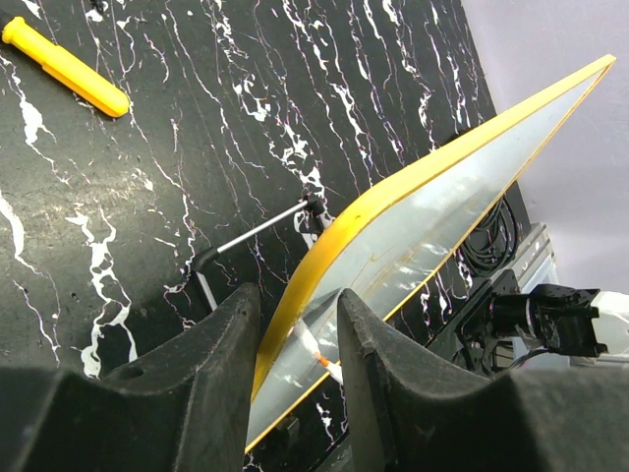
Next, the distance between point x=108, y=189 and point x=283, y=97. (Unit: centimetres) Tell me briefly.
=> Point x=108, y=189 and point x=283, y=97 are 20.2 cm apart.
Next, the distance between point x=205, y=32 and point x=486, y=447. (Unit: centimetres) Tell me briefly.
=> Point x=205, y=32 and point x=486, y=447 are 40.6 cm apart.
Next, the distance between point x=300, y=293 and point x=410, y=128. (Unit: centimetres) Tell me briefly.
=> Point x=300, y=293 and point x=410, y=128 are 50.5 cm apart.
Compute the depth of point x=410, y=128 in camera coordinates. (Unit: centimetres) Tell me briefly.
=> By my estimate, point x=410, y=128 is 57.3 cm from the camera.
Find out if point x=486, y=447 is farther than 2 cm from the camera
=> yes
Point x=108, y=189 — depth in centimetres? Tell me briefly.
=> By my estimate, point x=108, y=189 is 29.8 cm from the camera.
